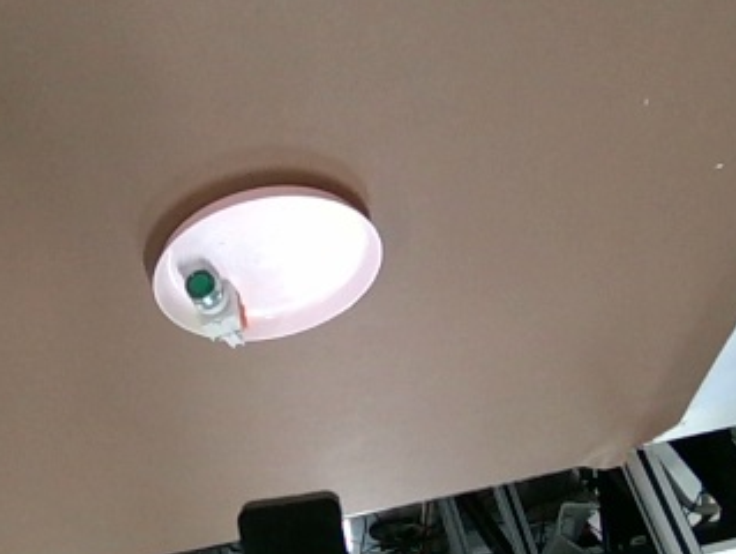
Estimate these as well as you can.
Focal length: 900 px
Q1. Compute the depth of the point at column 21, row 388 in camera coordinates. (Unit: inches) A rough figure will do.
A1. It's about 31 inches away.

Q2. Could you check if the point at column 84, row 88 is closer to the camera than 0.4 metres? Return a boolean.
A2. false

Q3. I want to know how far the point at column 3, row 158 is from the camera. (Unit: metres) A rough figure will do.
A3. That's 0.57 metres.

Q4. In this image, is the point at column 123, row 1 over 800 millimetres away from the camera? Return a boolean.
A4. false

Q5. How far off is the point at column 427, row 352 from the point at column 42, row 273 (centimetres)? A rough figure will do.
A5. roughly 40 centimetres

